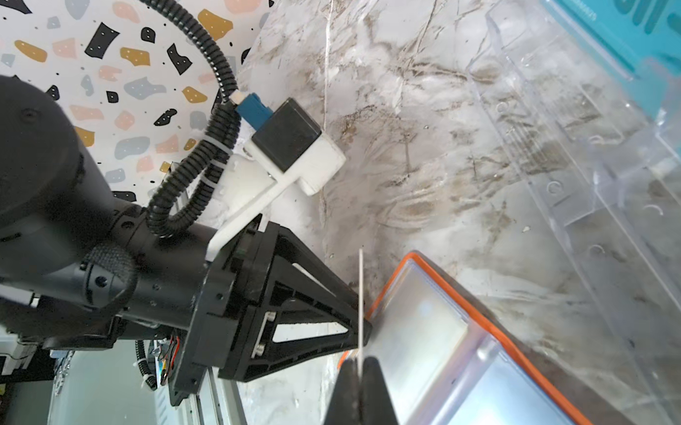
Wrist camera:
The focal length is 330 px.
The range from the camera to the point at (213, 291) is 16 centimeters.
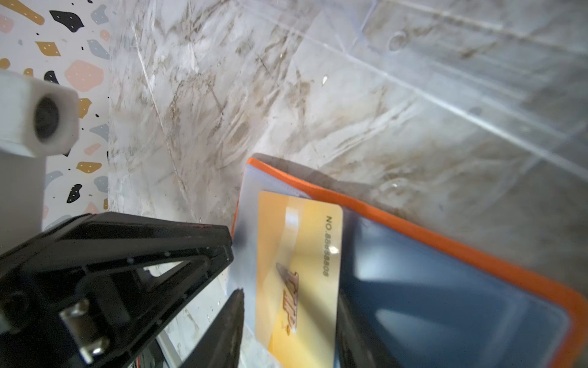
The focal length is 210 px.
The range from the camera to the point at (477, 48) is 7 centimeters.
